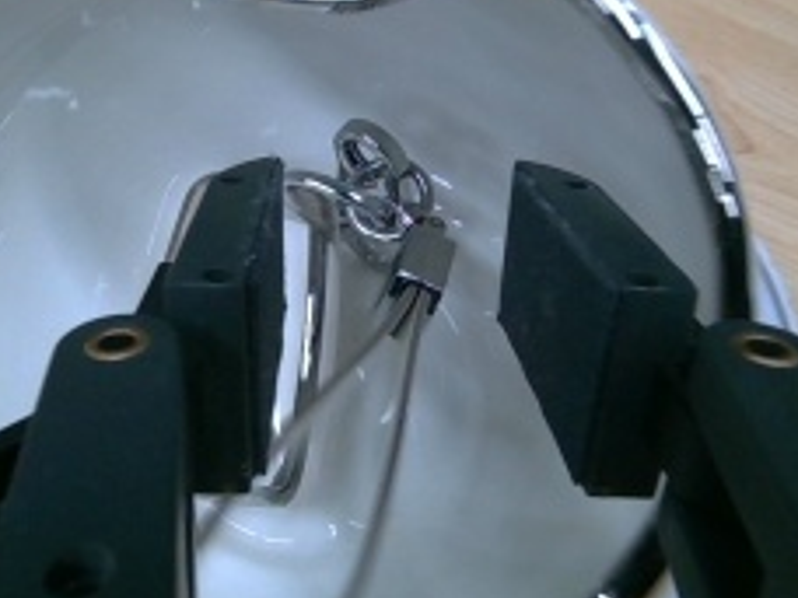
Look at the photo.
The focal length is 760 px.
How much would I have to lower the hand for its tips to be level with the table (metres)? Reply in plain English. The tips are 0.081 m up.
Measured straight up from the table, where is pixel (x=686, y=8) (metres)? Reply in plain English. It's 0.000 m up.
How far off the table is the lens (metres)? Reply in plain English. It's 0.182 m up.
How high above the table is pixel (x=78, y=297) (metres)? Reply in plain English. Its height is 0.037 m.
